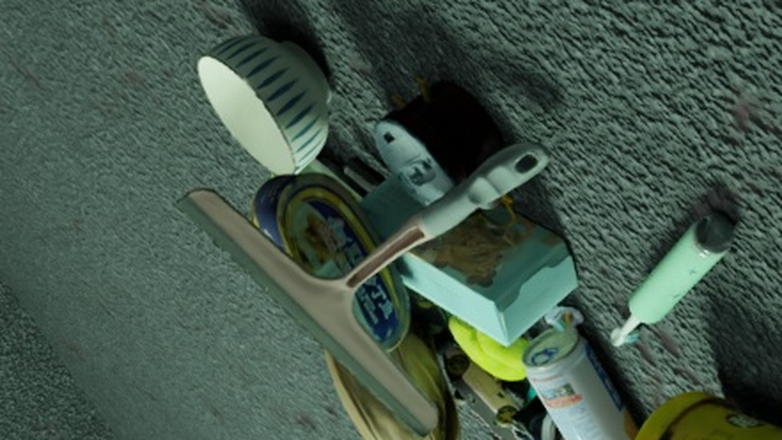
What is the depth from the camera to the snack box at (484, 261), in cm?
119.4
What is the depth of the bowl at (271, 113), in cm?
127.6
